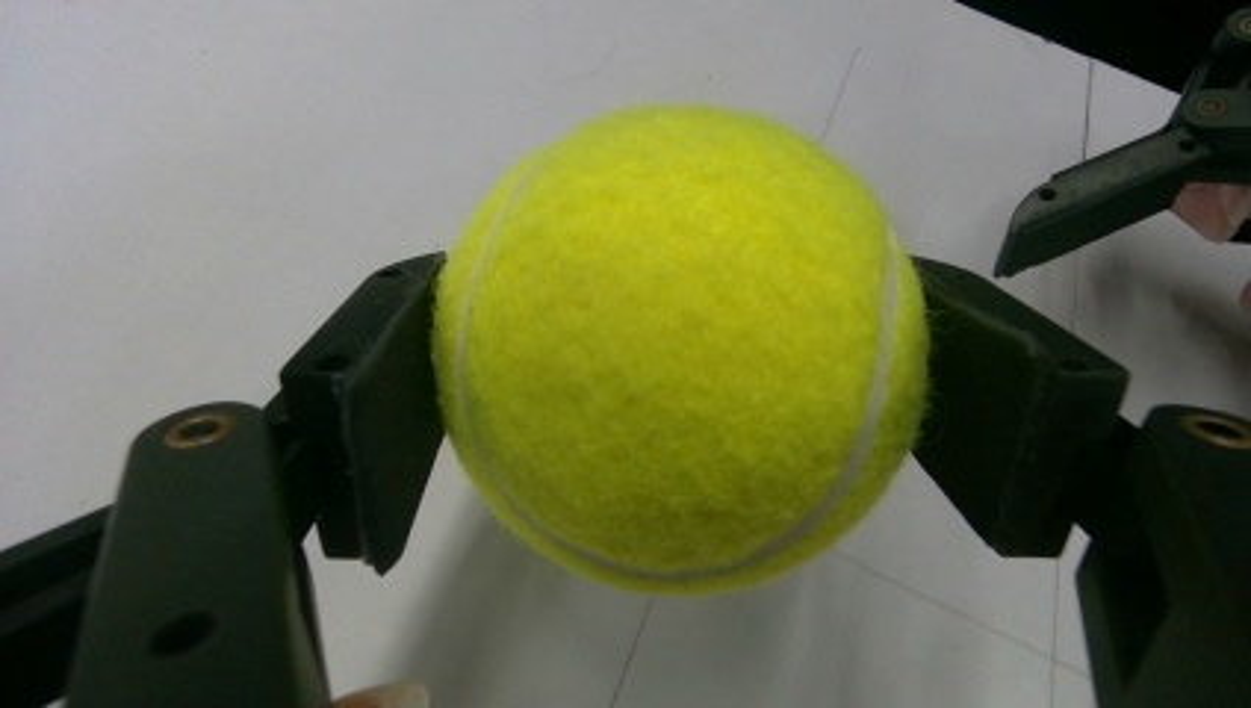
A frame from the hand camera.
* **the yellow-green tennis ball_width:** 6.6 cm.
